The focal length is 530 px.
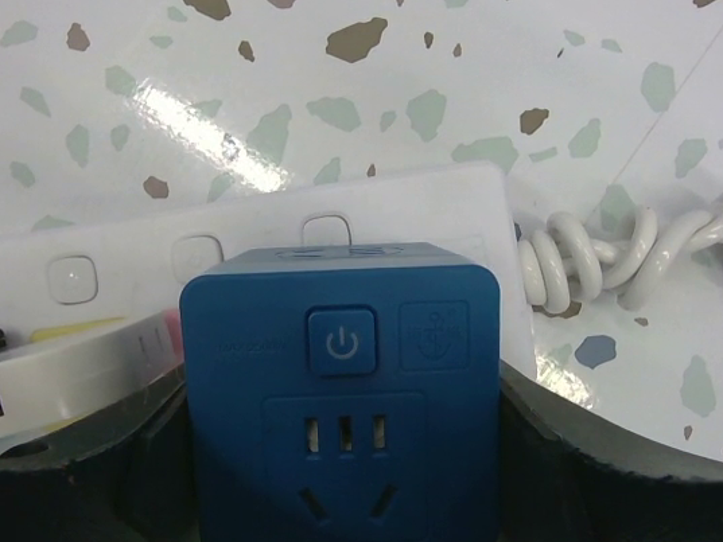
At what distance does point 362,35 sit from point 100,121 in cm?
10.5

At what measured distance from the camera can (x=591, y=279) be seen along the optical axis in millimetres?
185

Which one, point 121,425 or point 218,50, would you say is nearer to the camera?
point 121,425

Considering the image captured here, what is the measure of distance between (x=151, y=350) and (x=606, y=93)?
0.606 feet

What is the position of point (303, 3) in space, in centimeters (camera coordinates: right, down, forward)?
(-2.2, -10.2, 20.3)

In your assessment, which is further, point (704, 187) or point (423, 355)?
point (704, 187)

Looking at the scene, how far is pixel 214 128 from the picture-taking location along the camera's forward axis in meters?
0.201

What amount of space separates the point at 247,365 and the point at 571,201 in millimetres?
152

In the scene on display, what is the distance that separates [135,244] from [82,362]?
0.073 metres

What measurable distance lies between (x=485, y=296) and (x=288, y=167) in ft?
0.399

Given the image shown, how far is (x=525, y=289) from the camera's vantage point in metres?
0.181

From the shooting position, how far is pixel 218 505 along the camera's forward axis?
98mm

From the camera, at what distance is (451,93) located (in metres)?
0.203

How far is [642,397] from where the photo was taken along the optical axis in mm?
200

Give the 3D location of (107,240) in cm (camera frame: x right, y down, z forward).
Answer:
(-8.8, -1.1, 18.2)

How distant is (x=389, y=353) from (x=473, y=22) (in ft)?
0.515

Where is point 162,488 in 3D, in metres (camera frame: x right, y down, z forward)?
(-0.034, 0.038, 0.089)

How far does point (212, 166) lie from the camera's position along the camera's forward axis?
20.1cm

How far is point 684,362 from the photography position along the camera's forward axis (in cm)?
20.0

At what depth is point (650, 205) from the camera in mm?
202

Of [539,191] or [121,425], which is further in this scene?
[539,191]
